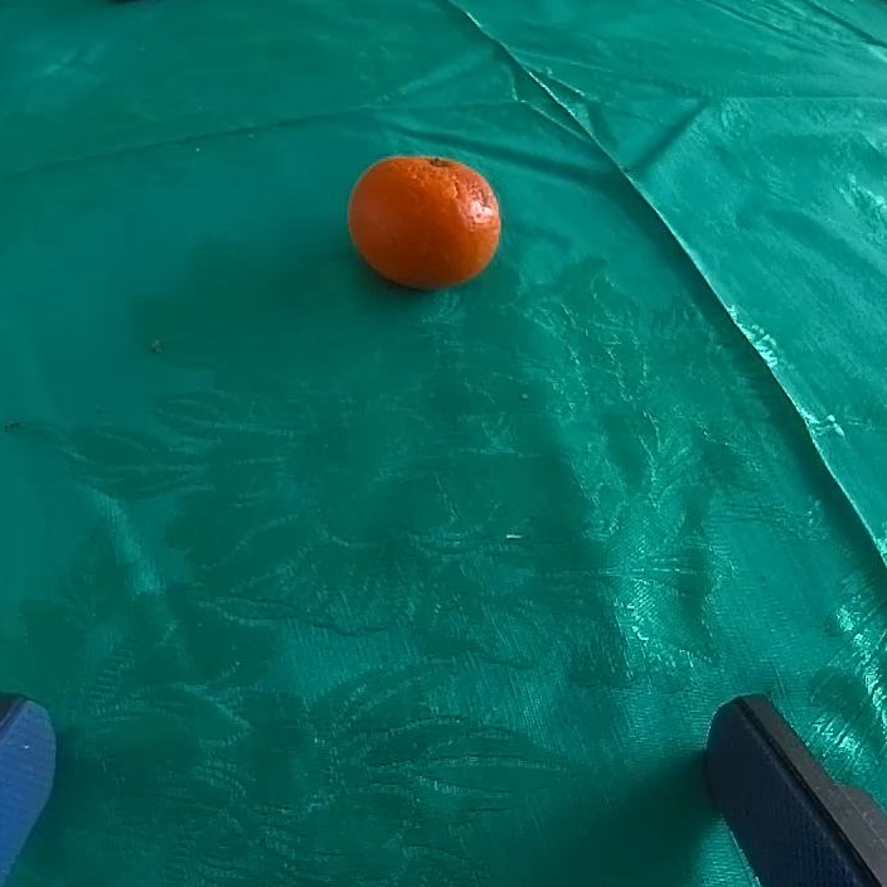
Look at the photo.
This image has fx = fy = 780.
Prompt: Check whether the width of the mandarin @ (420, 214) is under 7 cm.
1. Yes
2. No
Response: 1.

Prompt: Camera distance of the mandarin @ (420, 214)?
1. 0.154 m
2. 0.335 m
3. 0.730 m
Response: 1.

